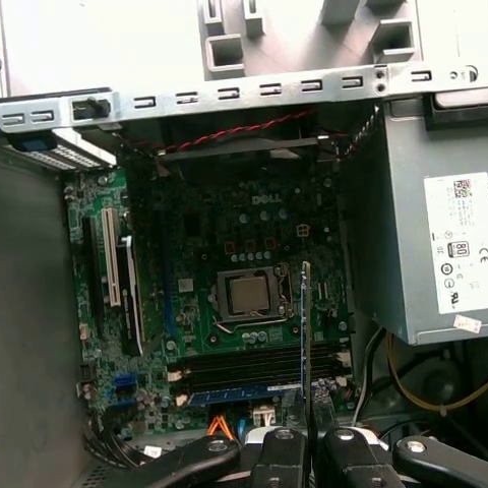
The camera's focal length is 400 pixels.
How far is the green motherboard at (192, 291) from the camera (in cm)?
36.3
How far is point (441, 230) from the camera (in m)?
0.229
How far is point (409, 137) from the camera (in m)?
0.228
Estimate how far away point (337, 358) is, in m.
0.355
